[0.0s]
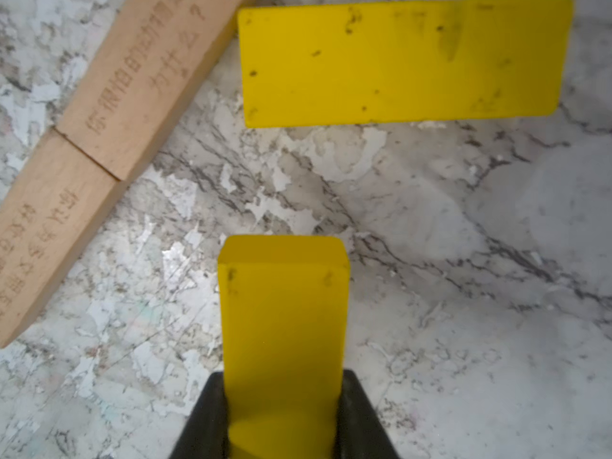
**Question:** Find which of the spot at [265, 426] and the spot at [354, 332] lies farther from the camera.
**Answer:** The spot at [354, 332].

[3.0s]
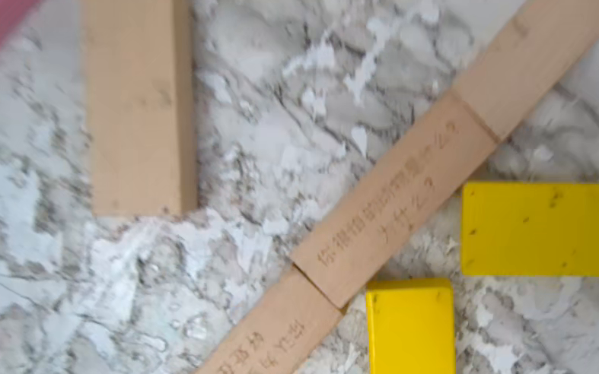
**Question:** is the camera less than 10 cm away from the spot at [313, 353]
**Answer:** No.

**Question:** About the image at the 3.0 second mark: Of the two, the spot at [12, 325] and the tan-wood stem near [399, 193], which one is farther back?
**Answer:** The spot at [12, 325].

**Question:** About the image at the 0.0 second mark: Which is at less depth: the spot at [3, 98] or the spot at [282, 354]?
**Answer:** The spot at [282, 354].

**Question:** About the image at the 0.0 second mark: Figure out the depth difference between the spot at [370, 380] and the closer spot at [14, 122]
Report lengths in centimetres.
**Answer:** 4.3 cm.

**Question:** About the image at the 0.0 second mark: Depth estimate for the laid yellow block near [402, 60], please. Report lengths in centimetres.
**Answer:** 9.2 cm.

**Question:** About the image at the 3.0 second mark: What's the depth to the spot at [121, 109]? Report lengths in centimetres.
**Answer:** 18.5 cm.

